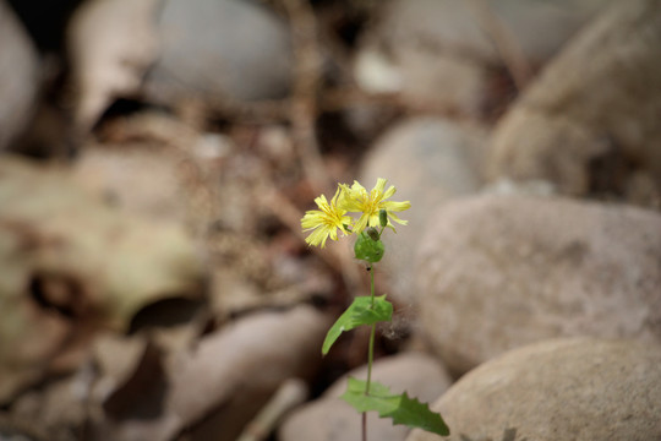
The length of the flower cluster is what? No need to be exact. 1 in
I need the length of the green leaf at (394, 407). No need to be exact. 1 in
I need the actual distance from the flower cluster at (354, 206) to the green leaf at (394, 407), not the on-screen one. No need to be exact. 2 in
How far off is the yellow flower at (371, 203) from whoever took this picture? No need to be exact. 8 in
